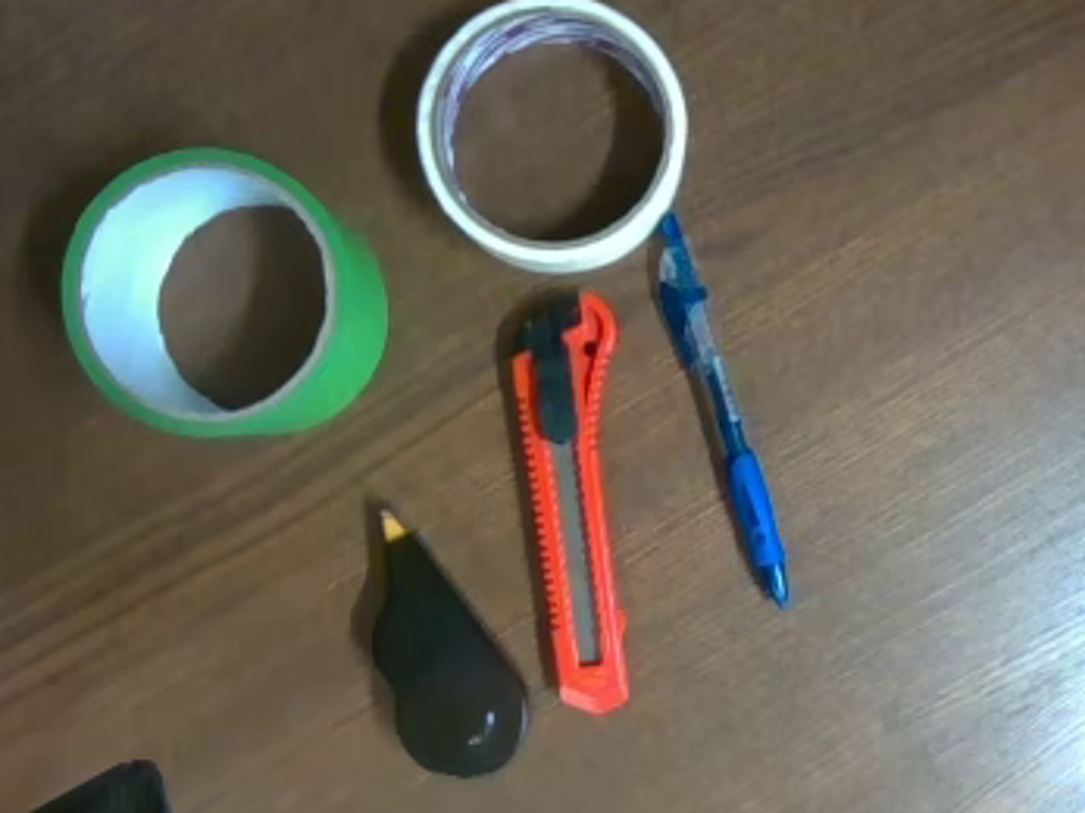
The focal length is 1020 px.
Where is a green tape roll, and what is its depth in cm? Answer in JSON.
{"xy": [173, 192], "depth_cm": 32.8}
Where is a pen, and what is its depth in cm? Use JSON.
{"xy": [683, 292], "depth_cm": 36.0}
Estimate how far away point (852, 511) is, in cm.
37.1
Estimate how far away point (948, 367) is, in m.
0.37
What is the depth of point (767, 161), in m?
0.37
